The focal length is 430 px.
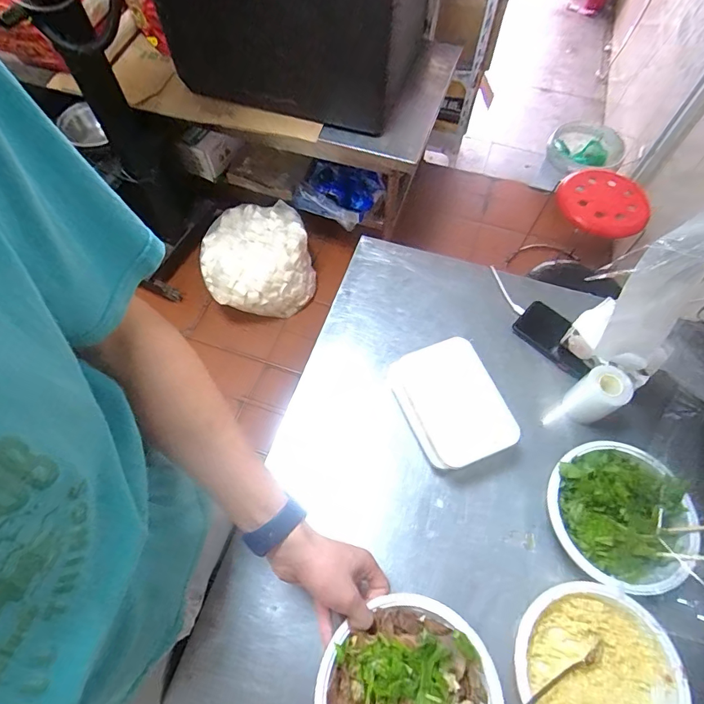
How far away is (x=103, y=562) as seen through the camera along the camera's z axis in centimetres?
29.2

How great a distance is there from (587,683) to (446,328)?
1.553ft

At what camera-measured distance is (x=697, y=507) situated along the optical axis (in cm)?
51.4

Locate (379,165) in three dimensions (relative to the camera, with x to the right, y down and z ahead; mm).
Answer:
(86, -576, 1337)

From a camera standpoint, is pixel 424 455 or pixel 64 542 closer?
pixel 64 542

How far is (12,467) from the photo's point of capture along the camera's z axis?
223mm

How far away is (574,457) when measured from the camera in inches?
21.93

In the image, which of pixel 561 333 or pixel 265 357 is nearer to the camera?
pixel 561 333

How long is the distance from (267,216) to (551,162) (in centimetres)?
143.2

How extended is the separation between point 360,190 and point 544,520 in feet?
4.32

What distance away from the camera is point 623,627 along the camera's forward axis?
0.49 metres

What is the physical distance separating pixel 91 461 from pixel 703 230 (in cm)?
54.3

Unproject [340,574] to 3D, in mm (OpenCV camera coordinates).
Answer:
(-11, 203, 396)

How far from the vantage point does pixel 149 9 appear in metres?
1.44

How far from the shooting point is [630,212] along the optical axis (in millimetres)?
1352

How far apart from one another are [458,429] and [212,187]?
1.60 m

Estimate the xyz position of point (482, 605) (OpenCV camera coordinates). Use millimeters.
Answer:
(160, 312, 533)

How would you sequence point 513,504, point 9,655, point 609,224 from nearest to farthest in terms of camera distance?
point 9,655 < point 513,504 < point 609,224

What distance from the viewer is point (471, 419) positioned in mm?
584

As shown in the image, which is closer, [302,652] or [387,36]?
[302,652]

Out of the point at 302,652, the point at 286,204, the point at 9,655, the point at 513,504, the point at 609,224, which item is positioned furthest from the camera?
the point at 286,204

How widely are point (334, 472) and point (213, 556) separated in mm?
182

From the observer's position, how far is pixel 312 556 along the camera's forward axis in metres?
0.39
